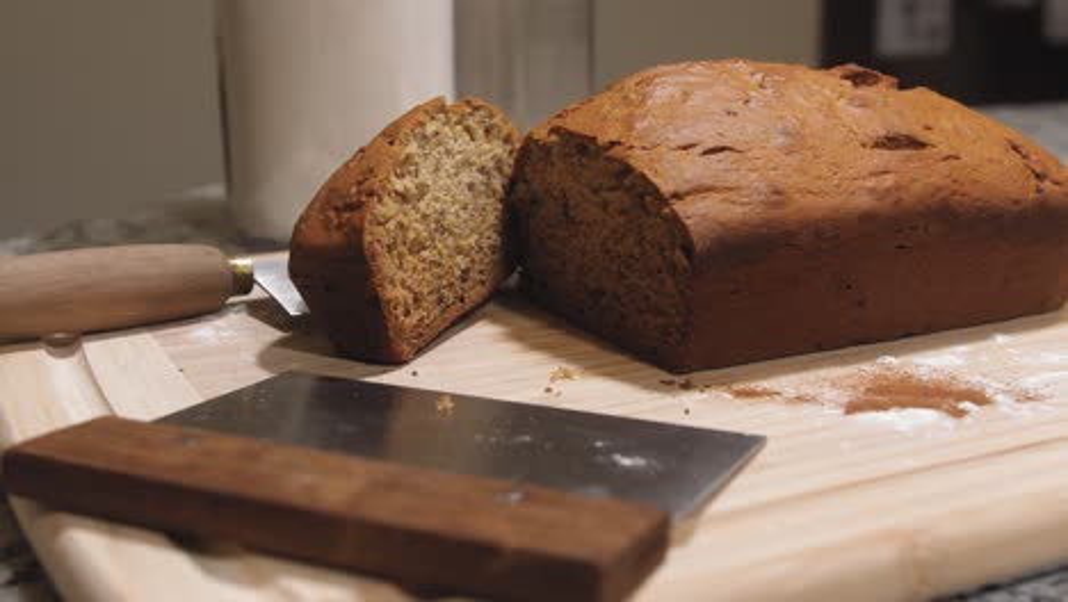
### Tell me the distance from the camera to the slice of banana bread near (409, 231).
The depth is 58.8 centimeters.

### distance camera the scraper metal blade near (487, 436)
Close to 49.7 centimeters.

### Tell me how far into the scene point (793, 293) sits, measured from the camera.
57.5 centimeters or so.

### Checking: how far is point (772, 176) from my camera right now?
57.2 centimeters, roughly.

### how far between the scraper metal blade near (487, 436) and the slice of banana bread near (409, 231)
Around 11.0 centimeters, point to point.

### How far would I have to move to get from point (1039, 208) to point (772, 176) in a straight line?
I get 9.5 centimeters.

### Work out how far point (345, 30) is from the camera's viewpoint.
Somewhere near 70.4 centimeters.

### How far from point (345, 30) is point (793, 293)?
Close to 21.8 centimeters.

